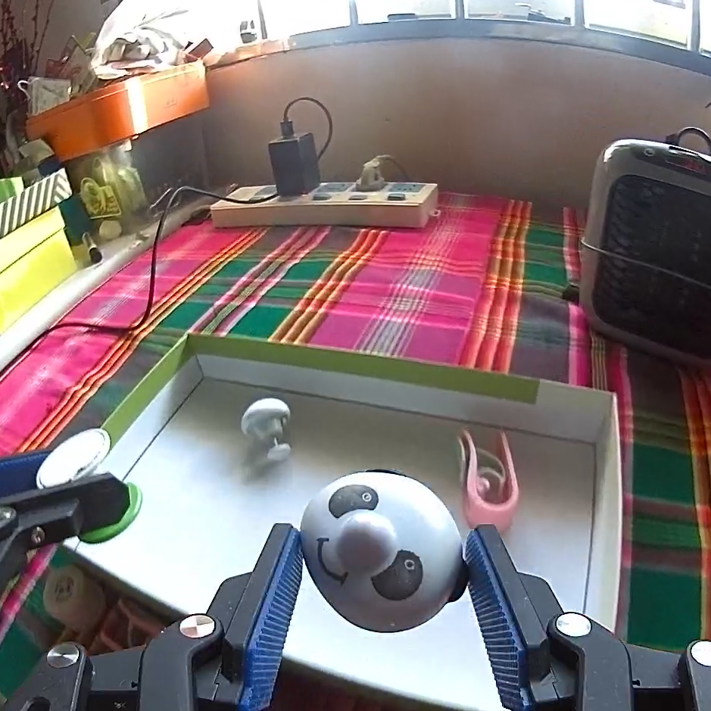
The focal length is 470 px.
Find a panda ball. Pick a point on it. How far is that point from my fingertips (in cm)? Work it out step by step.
Where the fingertips would meet: pixel (382, 548), depth ≈ 12.9 cm
Panda ball: pixel (379, 563), depth ≈ 10.6 cm
Ahead = object depth − fingertip depth = 10.6 − 12.9 = -2.3 cm
Right of the fingertips ≈ -0.1 cm
Down from the fingertips ≈ -0.3 cm
Total distance = √(ahead² + right² + down²) = √((-2.3)² + (-0.1)² + (-0.3)²) = 2.3 cm
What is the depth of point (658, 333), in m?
0.247
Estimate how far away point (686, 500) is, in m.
0.192
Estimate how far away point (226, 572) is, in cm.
18.8
